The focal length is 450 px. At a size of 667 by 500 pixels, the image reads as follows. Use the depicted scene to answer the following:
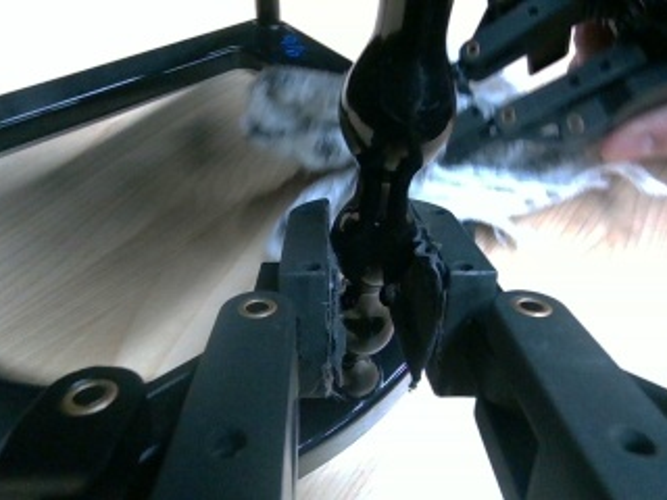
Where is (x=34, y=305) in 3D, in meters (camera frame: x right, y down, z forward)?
(-0.109, 0.020, 0.165)

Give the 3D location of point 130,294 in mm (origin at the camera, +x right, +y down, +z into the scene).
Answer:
(-76, 17, 169)

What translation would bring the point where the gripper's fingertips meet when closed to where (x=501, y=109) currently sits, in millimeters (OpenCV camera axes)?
(50, -53, 51)

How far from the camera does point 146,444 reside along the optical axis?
0.061m

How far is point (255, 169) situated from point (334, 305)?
146 millimetres

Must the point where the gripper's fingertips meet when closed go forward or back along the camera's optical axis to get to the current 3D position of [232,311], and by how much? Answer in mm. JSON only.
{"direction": "back", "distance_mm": 36}

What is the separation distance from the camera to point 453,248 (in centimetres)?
8.6

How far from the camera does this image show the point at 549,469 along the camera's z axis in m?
0.056

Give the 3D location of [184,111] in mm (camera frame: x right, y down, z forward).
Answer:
(-81, -76, 247)

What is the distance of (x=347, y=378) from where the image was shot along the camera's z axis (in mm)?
98

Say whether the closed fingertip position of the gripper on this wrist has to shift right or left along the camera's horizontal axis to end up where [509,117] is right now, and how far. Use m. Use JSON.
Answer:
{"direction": "right", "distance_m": 0.053}

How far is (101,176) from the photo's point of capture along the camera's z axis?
0.211 meters

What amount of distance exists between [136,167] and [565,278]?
199 millimetres

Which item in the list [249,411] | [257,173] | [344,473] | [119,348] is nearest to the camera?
[249,411]

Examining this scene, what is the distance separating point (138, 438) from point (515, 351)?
0.054 m

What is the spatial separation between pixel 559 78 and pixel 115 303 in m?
0.177

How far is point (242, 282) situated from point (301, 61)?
17.2 centimetres

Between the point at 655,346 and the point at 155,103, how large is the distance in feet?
0.861

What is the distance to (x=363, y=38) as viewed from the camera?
318 millimetres

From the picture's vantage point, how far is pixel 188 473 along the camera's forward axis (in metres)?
0.047

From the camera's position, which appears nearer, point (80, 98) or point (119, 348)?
point (119, 348)

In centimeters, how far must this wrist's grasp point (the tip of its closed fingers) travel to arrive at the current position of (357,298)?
1.8

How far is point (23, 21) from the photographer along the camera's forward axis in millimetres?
308

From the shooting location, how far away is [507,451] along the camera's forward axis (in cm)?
6.9

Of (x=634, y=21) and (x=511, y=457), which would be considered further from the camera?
(x=634, y=21)

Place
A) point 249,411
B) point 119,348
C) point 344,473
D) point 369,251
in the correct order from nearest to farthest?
point 249,411 → point 369,251 → point 344,473 → point 119,348

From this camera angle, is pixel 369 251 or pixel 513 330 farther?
pixel 369 251
